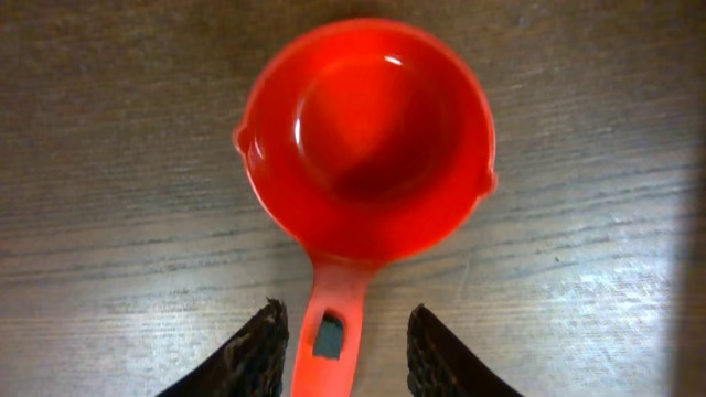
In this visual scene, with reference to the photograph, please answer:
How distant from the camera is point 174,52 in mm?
107

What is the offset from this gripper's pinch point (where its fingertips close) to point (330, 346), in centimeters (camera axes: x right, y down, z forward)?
(-0.7, 1.5, 2.2)

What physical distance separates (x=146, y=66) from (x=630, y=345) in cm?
18.9

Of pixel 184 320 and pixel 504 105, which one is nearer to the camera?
pixel 504 105

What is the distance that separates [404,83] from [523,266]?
7.3cm

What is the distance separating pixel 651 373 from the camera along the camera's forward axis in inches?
5.13

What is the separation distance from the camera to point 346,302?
0.116 m

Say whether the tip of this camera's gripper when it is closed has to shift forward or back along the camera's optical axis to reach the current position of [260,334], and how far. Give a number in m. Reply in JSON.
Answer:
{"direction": "back", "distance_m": 0.019}

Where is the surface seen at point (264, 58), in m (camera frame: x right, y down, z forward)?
(-0.027, -0.042, 0.106)

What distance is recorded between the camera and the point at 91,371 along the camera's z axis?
146 mm

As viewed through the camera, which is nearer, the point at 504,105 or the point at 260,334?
the point at 260,334

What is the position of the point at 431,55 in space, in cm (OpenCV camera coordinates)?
(2.0, -3.7, 9.3)

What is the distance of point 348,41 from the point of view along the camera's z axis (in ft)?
0.307

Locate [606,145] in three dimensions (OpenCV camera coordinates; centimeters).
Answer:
(7.7, -1.6, 10.8)

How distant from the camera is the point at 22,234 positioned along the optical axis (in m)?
0.129

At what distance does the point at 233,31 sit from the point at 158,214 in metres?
0.066

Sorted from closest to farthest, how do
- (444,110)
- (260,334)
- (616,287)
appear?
(260,334), (444,110), (616,287)

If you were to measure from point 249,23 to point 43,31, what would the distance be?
64 mm

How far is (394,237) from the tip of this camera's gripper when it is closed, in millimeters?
27

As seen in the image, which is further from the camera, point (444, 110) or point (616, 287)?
point (616, 287)

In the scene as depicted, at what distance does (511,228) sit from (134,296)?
0.138 metres

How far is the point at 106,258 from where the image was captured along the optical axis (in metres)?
0.130

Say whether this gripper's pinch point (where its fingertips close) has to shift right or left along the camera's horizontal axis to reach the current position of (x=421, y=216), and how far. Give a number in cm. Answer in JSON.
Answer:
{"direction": "right", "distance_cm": 2.1}

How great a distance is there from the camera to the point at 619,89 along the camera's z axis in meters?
0.103

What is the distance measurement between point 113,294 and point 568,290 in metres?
0.166

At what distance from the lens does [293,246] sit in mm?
124

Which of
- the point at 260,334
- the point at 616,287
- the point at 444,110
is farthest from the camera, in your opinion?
the point at 616,287
